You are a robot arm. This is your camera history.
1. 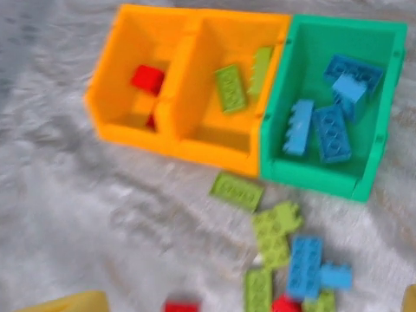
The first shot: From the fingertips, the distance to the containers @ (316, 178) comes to 278 mm.
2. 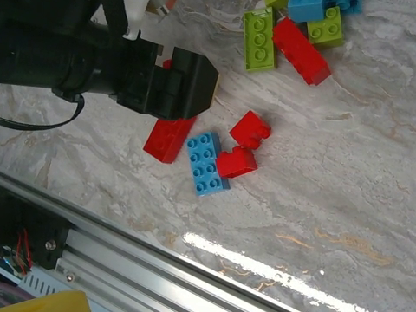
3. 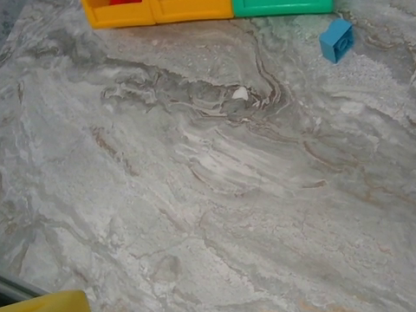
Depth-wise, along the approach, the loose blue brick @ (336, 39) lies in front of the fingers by 309 mm.
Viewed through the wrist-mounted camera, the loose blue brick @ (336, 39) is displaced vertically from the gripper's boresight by 51 mm up.
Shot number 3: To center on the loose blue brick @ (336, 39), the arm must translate right.
